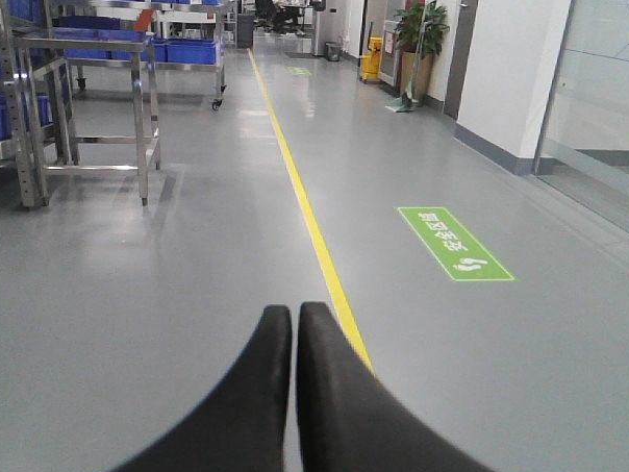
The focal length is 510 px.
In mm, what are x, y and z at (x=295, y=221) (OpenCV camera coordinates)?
(-91, -70, 2461)

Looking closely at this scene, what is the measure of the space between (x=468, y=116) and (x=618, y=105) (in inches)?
52.00

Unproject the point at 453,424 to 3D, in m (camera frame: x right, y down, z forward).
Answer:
(0.357, 0.485, 1.379)

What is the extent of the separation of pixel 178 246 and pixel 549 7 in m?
2.515

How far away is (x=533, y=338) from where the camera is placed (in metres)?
1.757

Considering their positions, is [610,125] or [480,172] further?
[480,172]

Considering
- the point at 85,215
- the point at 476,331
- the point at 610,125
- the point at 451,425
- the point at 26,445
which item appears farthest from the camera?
the point at 610,125

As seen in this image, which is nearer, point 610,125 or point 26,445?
point 26,445

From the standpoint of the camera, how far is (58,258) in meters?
1.997

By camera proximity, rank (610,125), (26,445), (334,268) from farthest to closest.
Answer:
1. (610,125)
2. (334,268)
3. (26,445)

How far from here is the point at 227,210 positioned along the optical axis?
2524 mm

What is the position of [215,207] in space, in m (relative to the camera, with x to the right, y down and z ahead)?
(-0.493, -0.139, 2.541)

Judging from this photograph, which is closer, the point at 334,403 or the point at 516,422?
the point at 334,403

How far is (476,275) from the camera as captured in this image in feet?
6.955

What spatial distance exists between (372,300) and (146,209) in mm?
1231

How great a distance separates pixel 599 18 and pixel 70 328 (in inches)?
116.73

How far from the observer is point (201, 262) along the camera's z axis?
204.8cm

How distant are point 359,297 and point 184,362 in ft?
2.219

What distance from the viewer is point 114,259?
2.018 metres

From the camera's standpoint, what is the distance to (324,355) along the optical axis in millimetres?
93

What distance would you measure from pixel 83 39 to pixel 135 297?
127.8cm

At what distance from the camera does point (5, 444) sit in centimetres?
121.4

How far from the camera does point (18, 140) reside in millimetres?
2212
